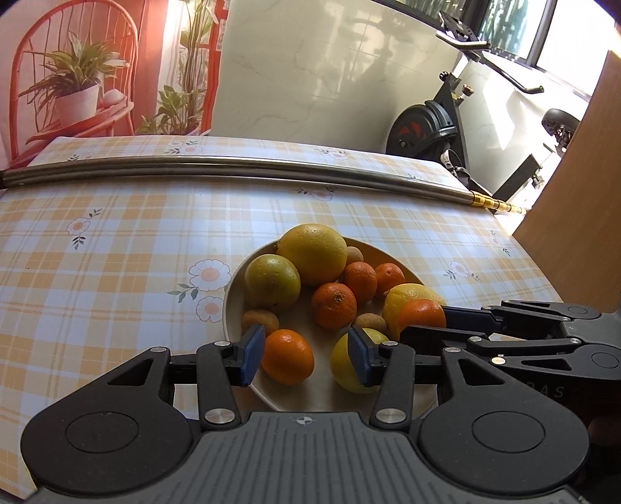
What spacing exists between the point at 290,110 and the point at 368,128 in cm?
46.9

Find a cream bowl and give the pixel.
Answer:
[230, 306]

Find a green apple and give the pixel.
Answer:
(349, 368)

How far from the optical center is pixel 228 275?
0.264 metres

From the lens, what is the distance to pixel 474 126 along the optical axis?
1.170 m

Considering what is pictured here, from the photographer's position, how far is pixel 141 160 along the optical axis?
0.327 meters

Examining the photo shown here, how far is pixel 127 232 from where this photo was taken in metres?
0.269

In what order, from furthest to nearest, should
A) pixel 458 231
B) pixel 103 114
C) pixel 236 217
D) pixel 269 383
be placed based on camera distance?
pixel 103 114
pixel 458 231
pixel 236 217
pixel 269 383

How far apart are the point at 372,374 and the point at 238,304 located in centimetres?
14.0

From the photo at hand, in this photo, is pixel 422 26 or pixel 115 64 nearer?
pixel 115 64

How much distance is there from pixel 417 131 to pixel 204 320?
135.7cm

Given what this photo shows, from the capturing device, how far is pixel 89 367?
165mm

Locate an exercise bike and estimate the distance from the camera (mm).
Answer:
(427, 128), 1156 mm

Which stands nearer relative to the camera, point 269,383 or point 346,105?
point 269,383

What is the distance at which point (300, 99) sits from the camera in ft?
4.338

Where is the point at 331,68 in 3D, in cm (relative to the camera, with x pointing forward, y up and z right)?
(122.3, 98.2, 13.3)

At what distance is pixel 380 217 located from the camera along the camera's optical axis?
1.298ft

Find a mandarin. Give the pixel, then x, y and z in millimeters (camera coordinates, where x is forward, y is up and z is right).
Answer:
[287, 357], at (181, -61, -11)

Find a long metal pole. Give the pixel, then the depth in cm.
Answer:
(272, 167), 38.3 cm

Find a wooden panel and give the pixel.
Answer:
[575, 194]

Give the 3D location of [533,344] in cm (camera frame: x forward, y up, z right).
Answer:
(11.2, -4.2, 11.9)

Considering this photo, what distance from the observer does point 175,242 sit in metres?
0.276

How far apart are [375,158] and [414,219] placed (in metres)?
0.215
